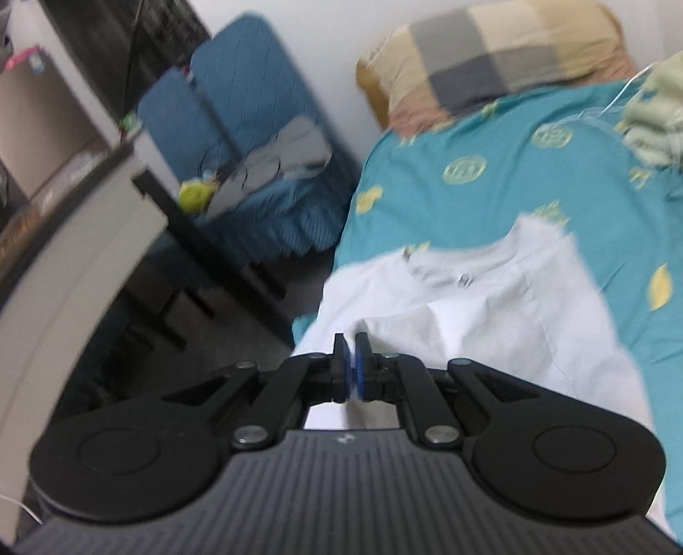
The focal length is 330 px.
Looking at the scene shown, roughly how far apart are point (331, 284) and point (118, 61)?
1.652 m

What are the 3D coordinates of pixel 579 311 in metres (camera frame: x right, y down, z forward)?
(0.219, 0.034, 0.242)

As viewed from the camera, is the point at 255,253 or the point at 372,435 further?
the point at 255,253

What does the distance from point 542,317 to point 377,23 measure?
0.966m

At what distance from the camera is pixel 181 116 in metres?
1.035

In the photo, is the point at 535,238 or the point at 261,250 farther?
the point at 261,250

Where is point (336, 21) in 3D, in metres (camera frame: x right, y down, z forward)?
(-0.019, -0.803, 0.797)

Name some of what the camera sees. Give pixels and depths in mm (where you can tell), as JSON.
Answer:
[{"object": "pale green fuzzy blanket", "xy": [662, 123]}, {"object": "teal sheet", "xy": [539, 180], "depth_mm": 406}, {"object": "white shirt", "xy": [496, 316]}]

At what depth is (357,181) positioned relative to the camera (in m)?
1.190

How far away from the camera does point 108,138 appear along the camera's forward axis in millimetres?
1351

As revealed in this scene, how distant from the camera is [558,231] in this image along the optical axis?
31.2cm

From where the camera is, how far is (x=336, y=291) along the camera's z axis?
434mm

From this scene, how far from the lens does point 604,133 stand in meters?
0.385

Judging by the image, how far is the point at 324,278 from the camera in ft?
3.879

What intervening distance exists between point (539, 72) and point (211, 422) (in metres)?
0.818

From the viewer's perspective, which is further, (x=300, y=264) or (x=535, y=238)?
(x=300, y=264)

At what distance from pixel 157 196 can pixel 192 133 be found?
64.8 centimetres

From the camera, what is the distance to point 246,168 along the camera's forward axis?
3.321ft
